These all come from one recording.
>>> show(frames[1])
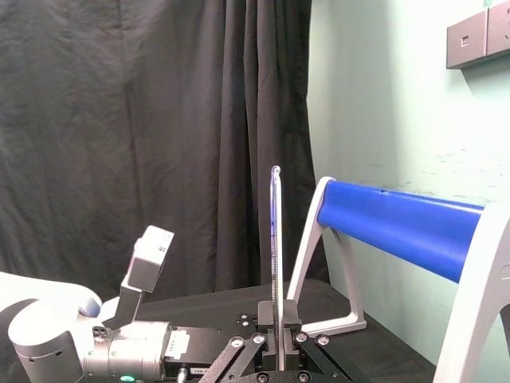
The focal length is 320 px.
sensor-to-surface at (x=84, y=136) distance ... 117.0 centimeters
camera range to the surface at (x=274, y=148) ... 92.3 centimeters
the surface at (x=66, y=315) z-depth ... 31.6 centimeters
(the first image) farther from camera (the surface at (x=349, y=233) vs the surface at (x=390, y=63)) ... the surface at (x=390, y=63)
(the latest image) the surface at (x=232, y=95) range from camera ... 100.3 centimeters
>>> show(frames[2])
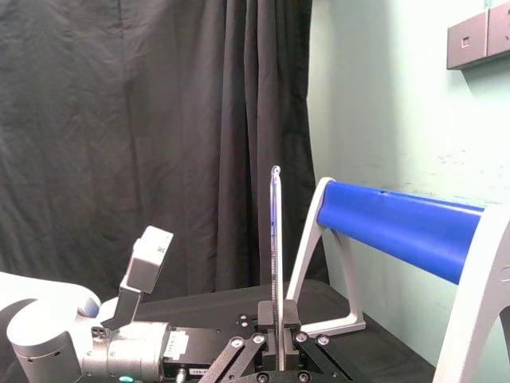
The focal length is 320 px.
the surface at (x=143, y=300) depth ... 122.7 centimeters
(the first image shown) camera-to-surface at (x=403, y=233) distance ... 33.2 centimeters
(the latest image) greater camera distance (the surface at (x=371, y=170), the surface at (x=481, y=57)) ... the surface at (x=371, y=170)
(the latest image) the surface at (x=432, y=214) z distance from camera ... 30.2 centimeters
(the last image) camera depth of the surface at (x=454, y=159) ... 69.4 centimeters
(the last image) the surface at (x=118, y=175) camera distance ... 118.1 centimeters
